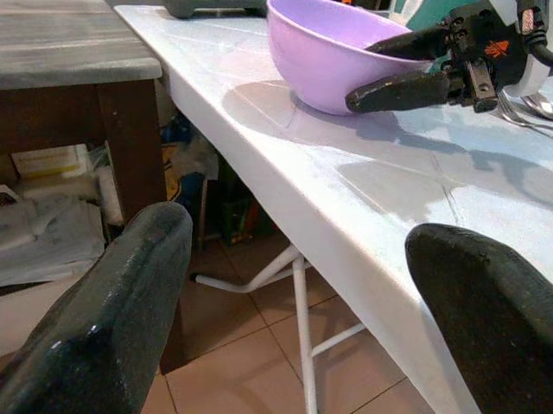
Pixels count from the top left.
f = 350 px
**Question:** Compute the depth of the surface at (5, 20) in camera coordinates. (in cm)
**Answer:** About 43.6 cm.

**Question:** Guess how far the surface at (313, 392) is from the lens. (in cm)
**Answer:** Maybe 72.9 cm.

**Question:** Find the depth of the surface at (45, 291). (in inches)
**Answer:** 29.9 in.

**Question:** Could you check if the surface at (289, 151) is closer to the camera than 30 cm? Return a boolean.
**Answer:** True

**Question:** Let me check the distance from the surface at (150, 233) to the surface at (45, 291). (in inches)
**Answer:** About 33.7 in, straight-line.

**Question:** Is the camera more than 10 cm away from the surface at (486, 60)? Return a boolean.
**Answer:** True

